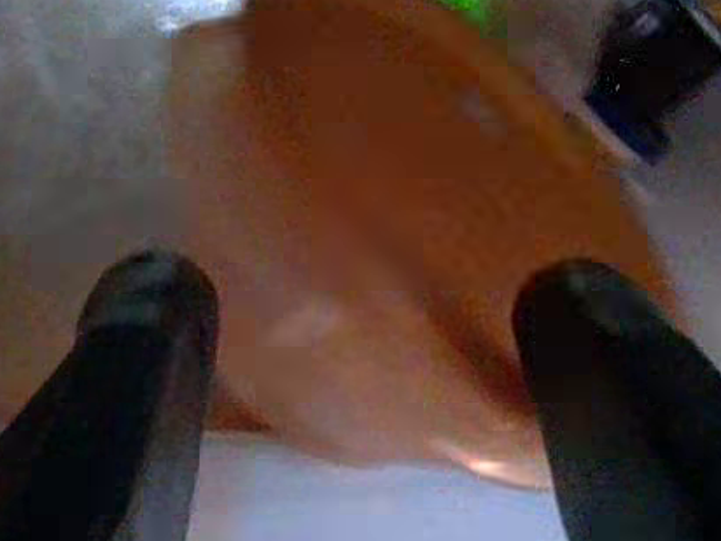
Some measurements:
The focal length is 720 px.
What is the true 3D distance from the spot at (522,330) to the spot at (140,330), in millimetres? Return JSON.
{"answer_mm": 56}
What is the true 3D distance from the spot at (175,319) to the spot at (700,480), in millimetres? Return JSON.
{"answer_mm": 55}
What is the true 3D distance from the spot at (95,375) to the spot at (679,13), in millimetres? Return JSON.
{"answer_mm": 495}
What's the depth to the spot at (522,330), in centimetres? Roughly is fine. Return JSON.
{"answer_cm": 11}
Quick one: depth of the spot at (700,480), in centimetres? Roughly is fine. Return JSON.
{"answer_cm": 6}
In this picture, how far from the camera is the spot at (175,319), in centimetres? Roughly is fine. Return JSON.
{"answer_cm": 8}
